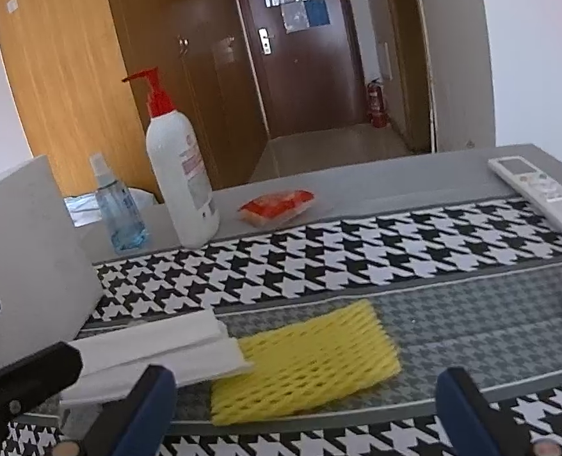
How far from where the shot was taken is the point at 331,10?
10.392ft

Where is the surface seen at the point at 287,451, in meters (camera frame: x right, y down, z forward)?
(0.002, 0.112, 0.176)

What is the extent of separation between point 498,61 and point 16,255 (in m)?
1.298

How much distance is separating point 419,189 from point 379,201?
0.168ft

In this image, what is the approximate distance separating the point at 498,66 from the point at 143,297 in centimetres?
121.5

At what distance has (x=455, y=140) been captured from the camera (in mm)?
1606

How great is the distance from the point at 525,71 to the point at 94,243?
4.207 feet

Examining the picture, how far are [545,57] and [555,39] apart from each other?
0.273ft

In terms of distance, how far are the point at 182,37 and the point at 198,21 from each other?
38.8cm

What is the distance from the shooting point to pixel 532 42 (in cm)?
97.1

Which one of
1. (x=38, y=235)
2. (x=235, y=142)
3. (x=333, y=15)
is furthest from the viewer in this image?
(x=333, y=15)

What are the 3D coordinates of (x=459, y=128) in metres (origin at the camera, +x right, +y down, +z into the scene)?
(0.747, -0.436, 1.513)

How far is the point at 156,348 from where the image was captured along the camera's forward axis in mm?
221

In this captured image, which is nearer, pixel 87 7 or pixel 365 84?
pixel 87 7

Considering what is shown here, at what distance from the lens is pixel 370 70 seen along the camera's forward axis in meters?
3.390

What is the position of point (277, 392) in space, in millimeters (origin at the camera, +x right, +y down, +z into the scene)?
(-3, 86, 194)

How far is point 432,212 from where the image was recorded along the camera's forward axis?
36.2cm

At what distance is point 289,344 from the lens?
0.746ft

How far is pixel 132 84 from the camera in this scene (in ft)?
4.296

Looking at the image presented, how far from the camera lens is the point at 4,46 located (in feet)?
3.939

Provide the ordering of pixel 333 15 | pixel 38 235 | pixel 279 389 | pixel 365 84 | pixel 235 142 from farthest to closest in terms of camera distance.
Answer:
pixel 365 84
pixel 333 15
pixel 235 142
pixel 38 235
pixel 279 389

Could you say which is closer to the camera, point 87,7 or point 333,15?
point 87,7

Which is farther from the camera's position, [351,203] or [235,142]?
[235,142]
